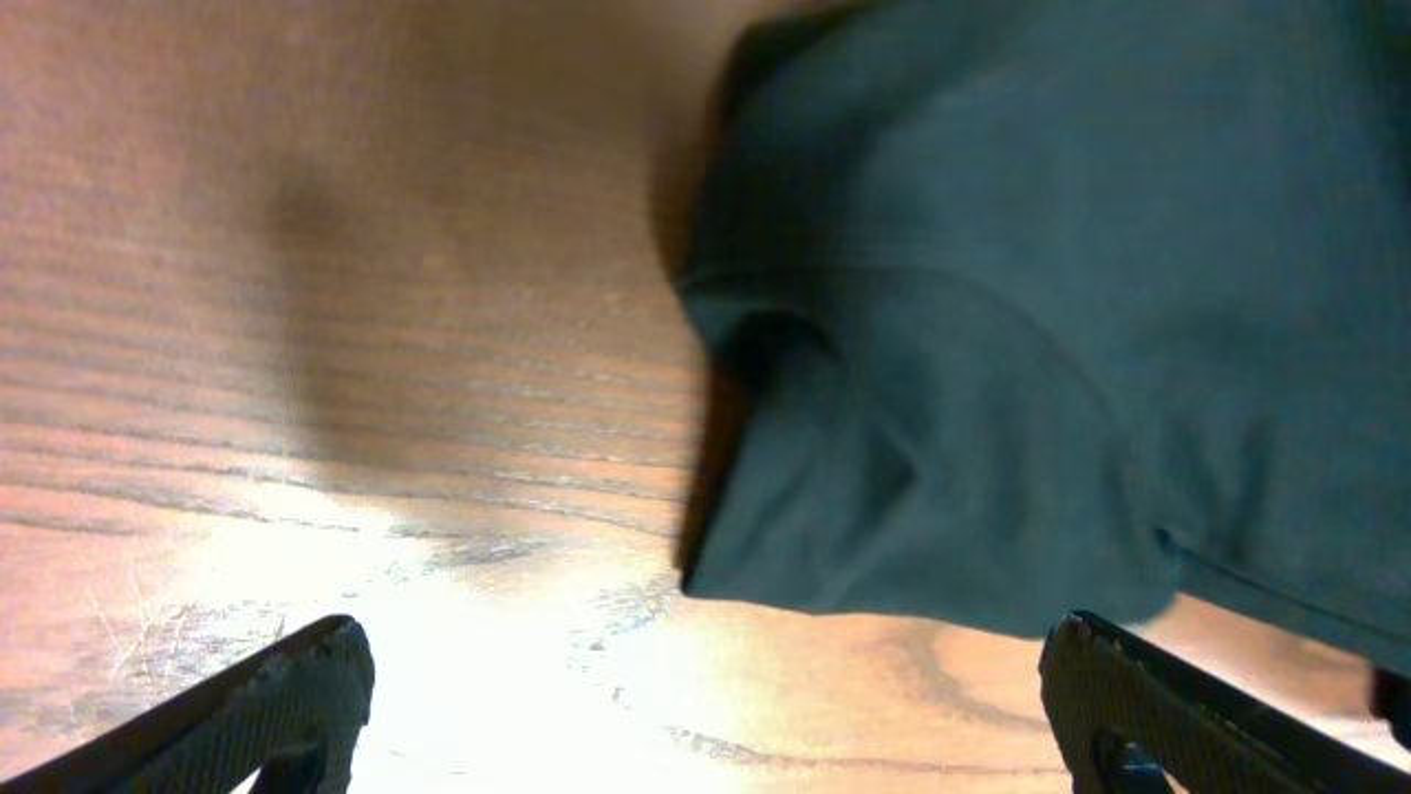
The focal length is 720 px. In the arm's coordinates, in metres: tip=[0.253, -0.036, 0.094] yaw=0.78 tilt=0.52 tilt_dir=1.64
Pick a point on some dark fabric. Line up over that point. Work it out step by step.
Dark fabric: pixel (1046, 285)
Spot straight below the gripper: (568, 495)
Gap right in the image ≈ 0.147 m
Gap up in the image ≈ 0.061 m
Image right, in the arm's axes = (cos(yaw), sin(yaw)) = (cos(0.78), sin(0.78)) = (0.711, 0.703)
Image up, in the arm's axes = (-sin(yaw), cos(yaw)) = (-0.703, 0.711)
Move = gap right × image right + gap up × image up = 0.147 × (0.711, 0.703) + 0.061 × (-0.703, 0.711) = (0.062, 0.147) m
Goal = tip + move = (0.253, -0.036) + (0.062, 0.147) = (0.315, 0.111) m
Length of the move = √(0.062² + 0.147²) = 0.160 m
Lined up to begin with (within 0.02 m)? 0.160 ≥ 0.02, so no
